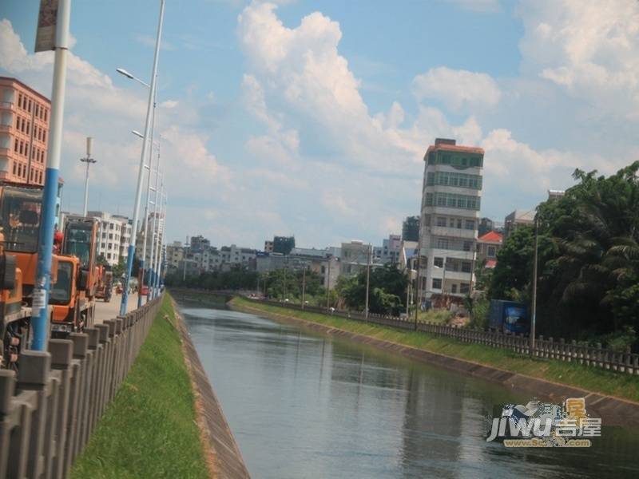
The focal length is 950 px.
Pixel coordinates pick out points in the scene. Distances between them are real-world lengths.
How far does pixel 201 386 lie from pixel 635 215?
111 ft

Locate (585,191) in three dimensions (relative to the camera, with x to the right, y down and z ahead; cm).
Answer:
(1732, -309, 6169)

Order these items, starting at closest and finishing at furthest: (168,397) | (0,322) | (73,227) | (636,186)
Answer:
(0,322)
(168,397)
(73,227)
(636,186)

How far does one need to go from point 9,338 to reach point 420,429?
602 inches

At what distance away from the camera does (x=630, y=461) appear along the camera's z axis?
25.0m

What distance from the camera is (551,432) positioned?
26594 mm

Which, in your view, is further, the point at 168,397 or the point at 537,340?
the point at 537,340

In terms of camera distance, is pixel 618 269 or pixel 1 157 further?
pixel 1 157

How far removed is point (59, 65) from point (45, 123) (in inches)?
2462

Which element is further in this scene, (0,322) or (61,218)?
(61,218)

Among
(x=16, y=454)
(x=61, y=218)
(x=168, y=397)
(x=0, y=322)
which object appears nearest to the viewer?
(x=16, y=454)

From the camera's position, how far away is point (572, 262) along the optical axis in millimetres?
56156

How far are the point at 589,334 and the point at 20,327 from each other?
141 ft

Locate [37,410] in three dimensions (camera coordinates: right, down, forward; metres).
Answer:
(-2.09, 1.27, 7.05)

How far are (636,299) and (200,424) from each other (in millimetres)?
31854

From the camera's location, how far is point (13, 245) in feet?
67.7

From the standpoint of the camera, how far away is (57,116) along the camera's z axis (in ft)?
42.9

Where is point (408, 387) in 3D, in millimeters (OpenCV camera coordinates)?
(4045, 6730, 43094)

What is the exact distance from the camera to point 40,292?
1273cm

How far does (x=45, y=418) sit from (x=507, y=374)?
143ft

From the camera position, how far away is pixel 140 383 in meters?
19.9

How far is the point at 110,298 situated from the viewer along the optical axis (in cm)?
7712

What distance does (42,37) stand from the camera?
43.6 ft
